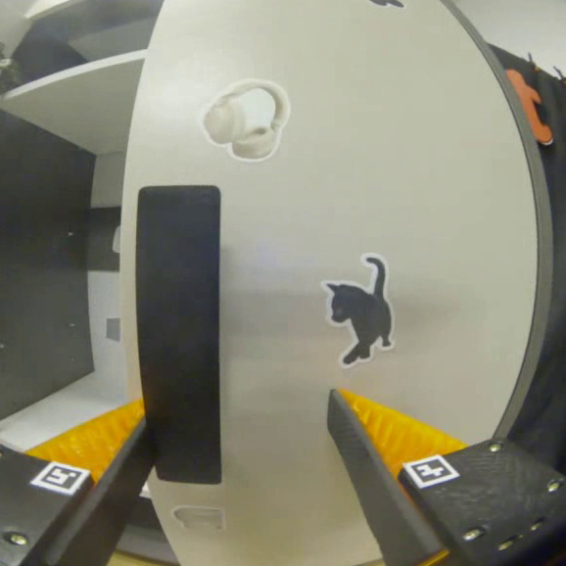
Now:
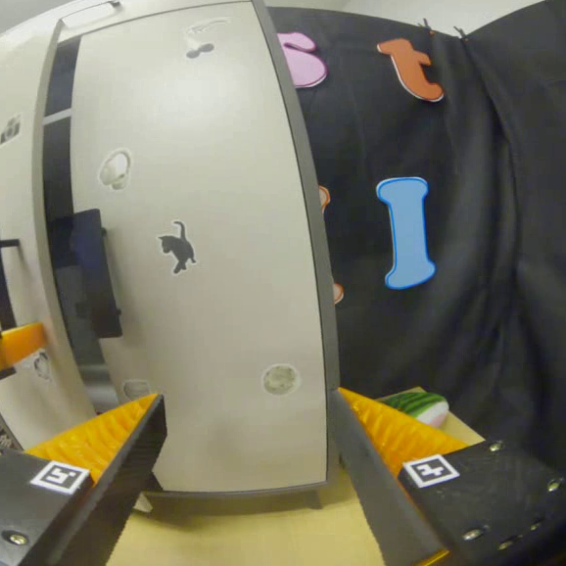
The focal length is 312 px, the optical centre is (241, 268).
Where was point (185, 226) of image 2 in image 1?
[382, 261]
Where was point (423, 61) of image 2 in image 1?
[534, 98]
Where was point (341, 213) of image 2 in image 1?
hidden
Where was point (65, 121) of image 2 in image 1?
[145, 55]
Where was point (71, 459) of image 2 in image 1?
on the gripper
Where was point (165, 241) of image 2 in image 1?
[336, 284]
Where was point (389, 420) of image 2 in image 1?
on the gripper
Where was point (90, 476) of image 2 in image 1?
on the gripper
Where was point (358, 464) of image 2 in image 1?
on the gripper
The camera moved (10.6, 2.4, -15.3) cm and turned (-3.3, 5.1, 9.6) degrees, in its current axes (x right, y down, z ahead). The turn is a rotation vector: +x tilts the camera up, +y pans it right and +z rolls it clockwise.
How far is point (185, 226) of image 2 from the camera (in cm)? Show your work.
Same point in image 1: (382, 261)
Lens distortion: too large to triangulate
Depth by eye ≈ 29.4 cm
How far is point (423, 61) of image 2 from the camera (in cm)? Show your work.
Same point in image 1: (534, 98)
Lens distortion: too large to triangulate
Depth by eye ≈ 56.2 cm
